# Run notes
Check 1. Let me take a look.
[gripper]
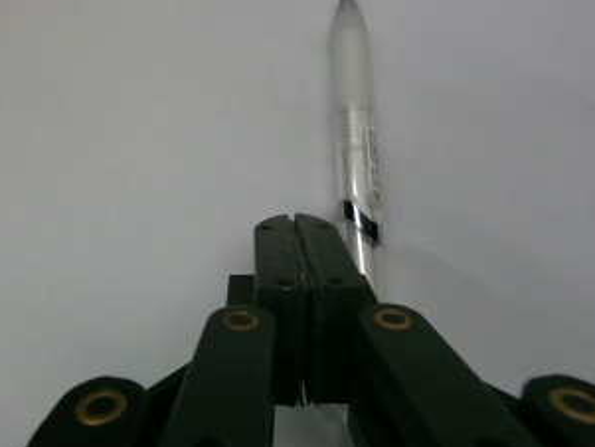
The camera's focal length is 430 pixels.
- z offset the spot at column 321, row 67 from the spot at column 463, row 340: 3.2 centimeters
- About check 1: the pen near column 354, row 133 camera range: 13.1 centimeters
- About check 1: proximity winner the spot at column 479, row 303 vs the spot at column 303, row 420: The spot at column 303, row 420
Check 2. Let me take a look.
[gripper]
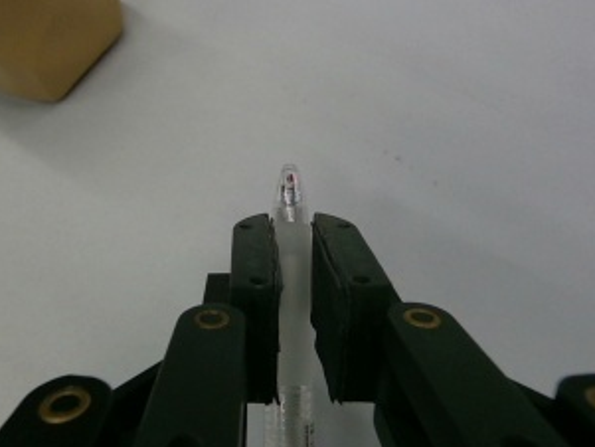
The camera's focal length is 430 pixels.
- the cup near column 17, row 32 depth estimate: 13.5 centimeters
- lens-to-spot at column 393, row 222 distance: 14.6 centimeters
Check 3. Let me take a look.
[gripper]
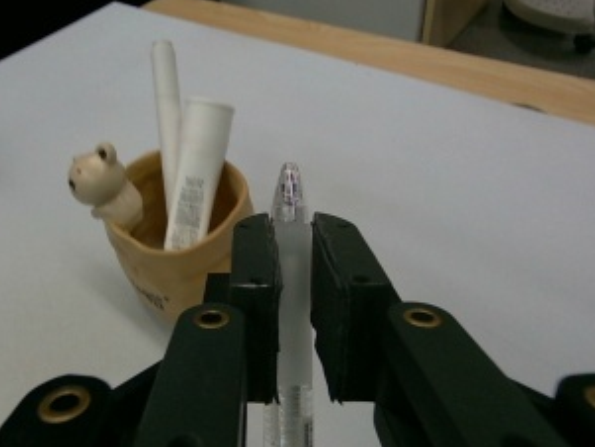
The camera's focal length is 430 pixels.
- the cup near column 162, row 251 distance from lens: 18.0 centimeters
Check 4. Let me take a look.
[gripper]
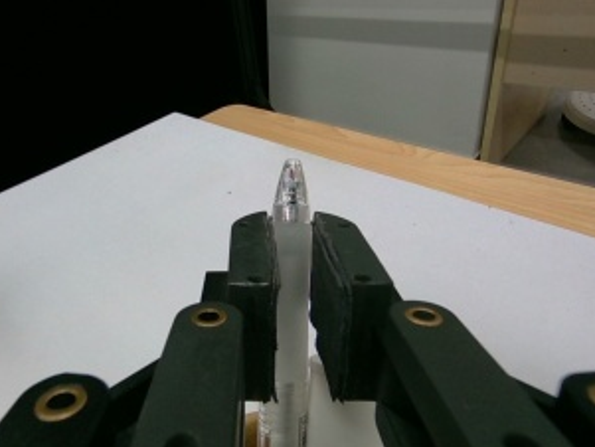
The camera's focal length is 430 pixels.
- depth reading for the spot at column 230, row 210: 35.9 centimeters
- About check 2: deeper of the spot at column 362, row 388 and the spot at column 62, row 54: The spot at column 62, row 54
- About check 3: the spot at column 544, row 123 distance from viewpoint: 34.2 centimeters
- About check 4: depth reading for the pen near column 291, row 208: 9.5 centimeters
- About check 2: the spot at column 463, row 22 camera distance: 17.6 centimeters
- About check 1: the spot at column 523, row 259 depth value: 12.2 centimeters
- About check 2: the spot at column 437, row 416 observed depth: 5.5 centimeters
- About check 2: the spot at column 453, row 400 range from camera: 5.5 centimeters
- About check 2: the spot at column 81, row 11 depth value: 14.8 centimeters
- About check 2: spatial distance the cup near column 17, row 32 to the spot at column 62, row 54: 1.7 centimeters
